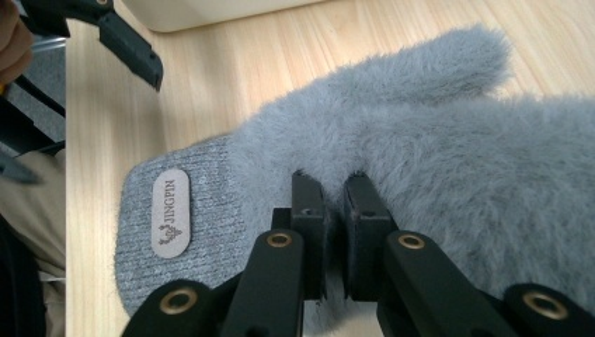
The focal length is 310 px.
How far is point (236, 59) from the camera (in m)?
0.26
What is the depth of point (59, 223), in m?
0.33
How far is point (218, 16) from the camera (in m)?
0.26
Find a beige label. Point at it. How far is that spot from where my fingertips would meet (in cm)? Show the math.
Where the fingertips would meet: at (321, 186), depth: about 11.2 cm
Beige label: at (171, 211), depth: about 21.8 cm
Forward = object depth - fingertip depth = 21.8 - 11.2 = 10.6 cm
Right of the fingertips: about -9.8 cm
Down from the fingertips: about 2.4 cm
Total distance = sqrt(forward^2 + right^2 + down^2) = sqrt(10.6^2 + (-9.8)^2 + 2.4^2) = 14.6 cm
